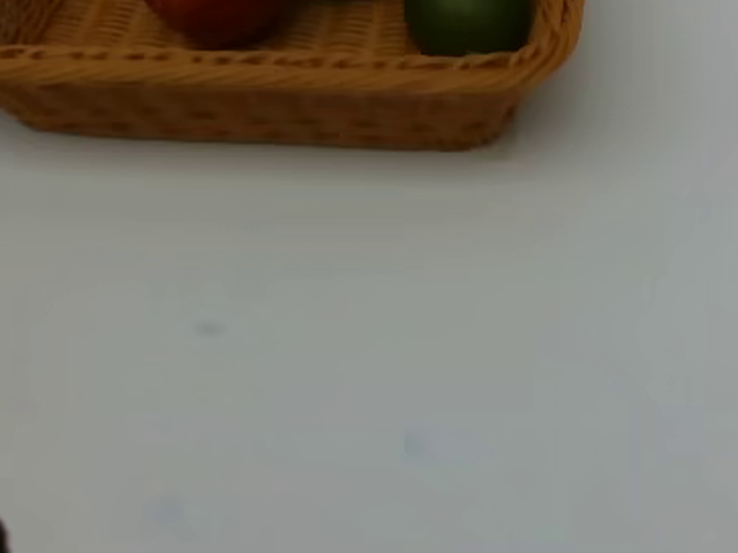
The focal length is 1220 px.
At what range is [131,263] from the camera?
0.527 metres

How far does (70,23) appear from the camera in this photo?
0.634m

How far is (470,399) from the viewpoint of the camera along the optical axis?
0.462 meters

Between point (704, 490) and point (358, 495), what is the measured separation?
0.397 ft

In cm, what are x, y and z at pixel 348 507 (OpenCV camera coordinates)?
(-0.7, 8.1, 43.4)

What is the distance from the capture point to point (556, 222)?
524 mm

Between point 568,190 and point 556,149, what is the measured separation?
0.028 metres

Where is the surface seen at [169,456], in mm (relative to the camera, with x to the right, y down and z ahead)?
(-73, 66, 456)

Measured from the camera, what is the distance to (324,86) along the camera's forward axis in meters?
0.502

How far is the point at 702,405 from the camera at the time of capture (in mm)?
453

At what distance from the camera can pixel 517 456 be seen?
17.46 inches

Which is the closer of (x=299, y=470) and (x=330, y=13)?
(x=299, y=470)

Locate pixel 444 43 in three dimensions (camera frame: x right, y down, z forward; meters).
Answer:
(0.034, -0.105, 0.548)

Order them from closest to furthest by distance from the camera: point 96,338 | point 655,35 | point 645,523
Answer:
point 645,523 → point 96,338 → point 655,35

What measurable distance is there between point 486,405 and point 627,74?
21.2cm

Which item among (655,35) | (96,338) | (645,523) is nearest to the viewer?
(645,523)

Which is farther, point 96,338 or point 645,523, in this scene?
point 96,338

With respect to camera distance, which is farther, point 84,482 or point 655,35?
point 655,35

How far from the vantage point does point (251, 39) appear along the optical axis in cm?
59.8

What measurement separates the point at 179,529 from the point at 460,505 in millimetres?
99

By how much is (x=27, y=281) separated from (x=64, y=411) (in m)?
0.076

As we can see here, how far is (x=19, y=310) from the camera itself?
51.3 centimetres

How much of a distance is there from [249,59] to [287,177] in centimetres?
6.5
